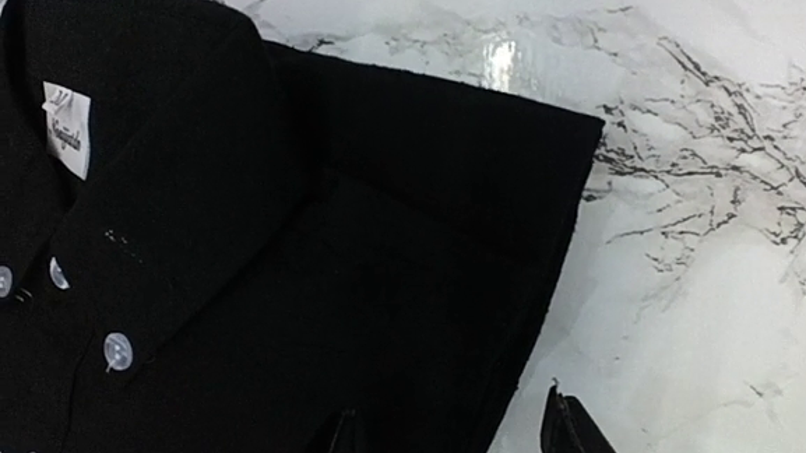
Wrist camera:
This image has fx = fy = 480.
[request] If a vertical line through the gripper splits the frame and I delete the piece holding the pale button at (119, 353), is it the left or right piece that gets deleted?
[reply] left
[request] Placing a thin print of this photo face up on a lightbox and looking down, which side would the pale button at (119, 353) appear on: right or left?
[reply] left
